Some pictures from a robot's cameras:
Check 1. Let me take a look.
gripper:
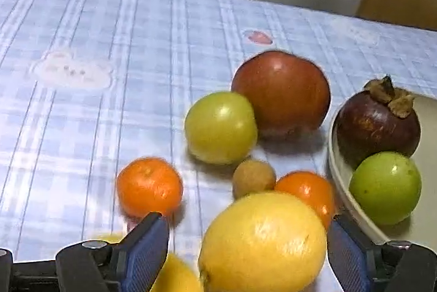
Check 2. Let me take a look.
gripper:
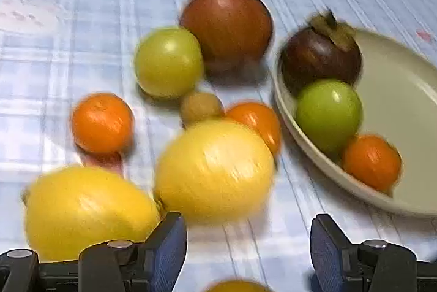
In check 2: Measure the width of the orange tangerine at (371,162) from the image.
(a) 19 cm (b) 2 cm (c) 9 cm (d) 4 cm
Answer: (d)
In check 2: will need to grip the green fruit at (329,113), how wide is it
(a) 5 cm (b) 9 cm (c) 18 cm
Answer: (a)
